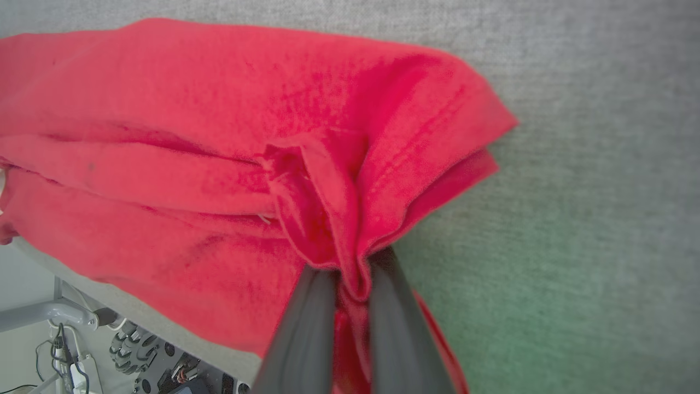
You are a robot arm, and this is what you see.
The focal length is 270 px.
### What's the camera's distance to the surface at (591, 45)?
around 6.1 centimetres

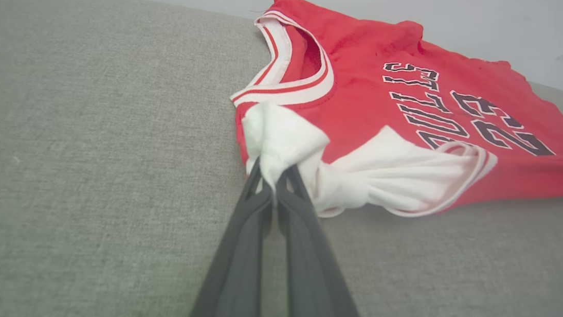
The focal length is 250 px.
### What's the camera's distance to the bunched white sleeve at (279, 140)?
around 8.4 centimetres

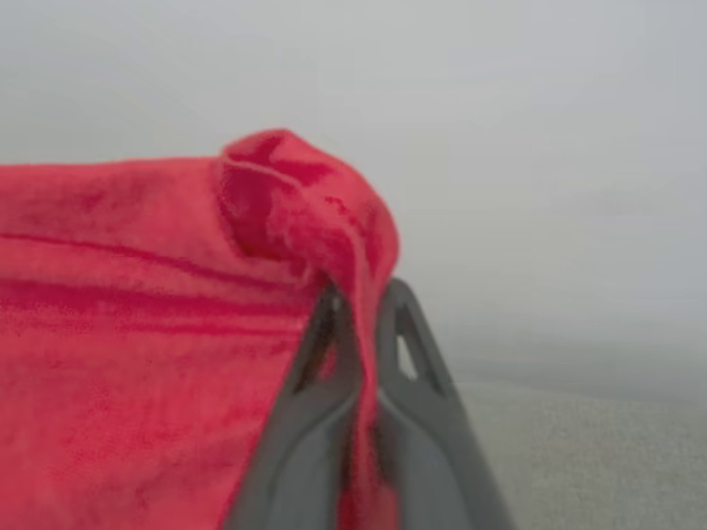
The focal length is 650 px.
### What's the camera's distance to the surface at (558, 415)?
around 40.2 centimetres

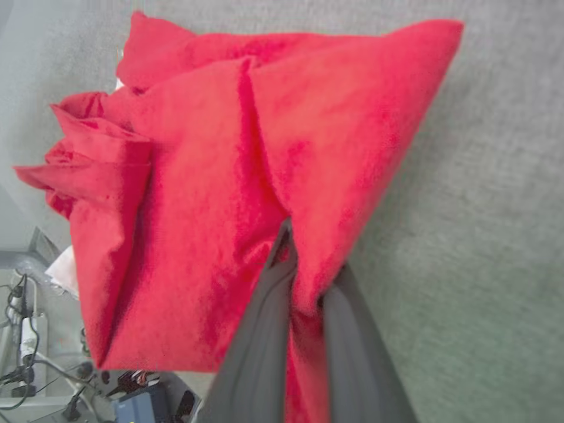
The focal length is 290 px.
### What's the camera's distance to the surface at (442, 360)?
around 10.4 centimetres

